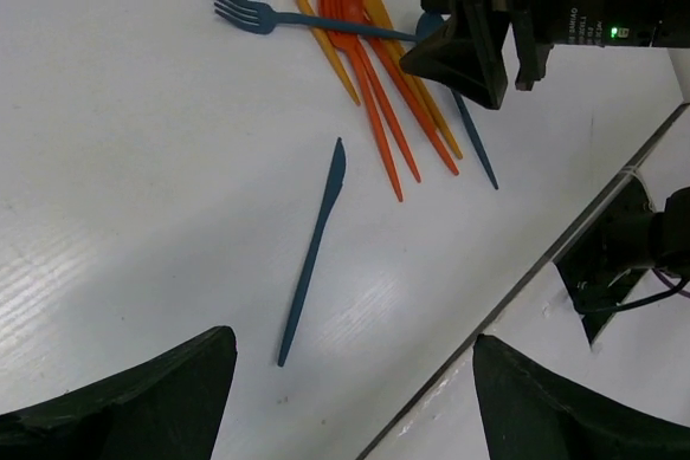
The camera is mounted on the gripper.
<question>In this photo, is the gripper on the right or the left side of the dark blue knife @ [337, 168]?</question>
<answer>right</answer>
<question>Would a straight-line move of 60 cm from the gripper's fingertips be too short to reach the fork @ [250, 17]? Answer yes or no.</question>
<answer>No.</answer>
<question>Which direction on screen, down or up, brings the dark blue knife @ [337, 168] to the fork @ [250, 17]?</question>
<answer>up</answer>
